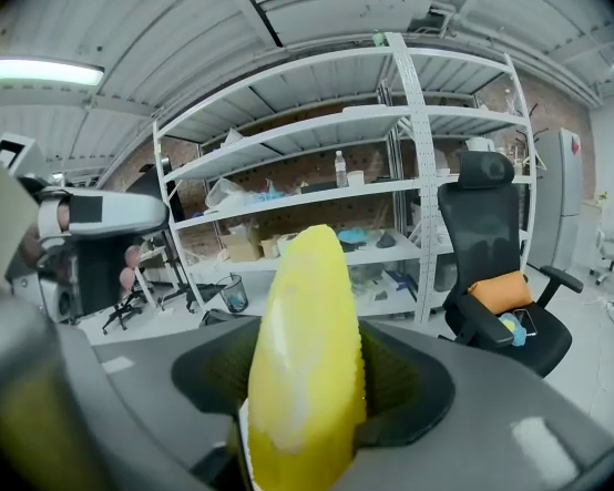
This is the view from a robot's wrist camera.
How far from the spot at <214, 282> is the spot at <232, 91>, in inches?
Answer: ~86.9 in
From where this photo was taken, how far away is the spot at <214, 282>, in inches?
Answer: ~85.6 in
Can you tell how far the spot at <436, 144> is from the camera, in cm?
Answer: ~110.8 cm
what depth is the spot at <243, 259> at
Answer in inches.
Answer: ~48.8 in
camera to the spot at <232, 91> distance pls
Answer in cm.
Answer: ~78.5 cm
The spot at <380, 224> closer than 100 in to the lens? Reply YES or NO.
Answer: YES
